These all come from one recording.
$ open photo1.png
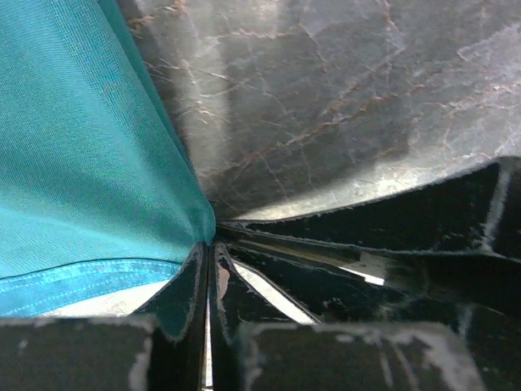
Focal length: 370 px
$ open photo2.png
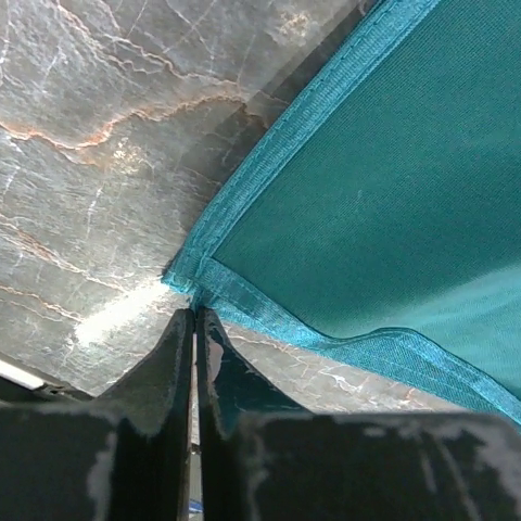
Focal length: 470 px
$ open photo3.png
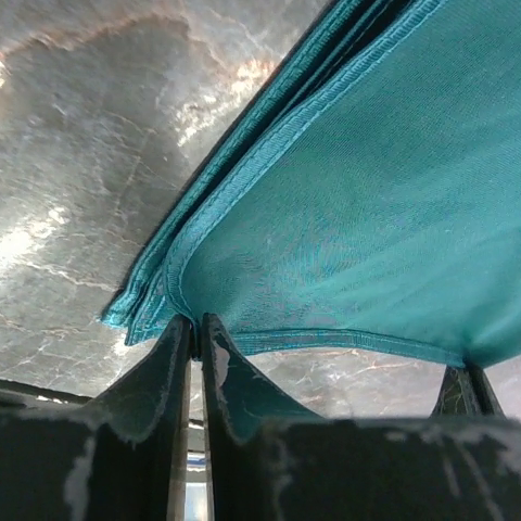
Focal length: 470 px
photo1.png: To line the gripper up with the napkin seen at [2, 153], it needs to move 7.9 centimeters to the left.
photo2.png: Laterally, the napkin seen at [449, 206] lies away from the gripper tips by 7.5 centimeters to the right.
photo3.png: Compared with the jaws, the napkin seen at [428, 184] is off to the right.
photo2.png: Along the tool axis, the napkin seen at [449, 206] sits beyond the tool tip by 1.8 centimeters.
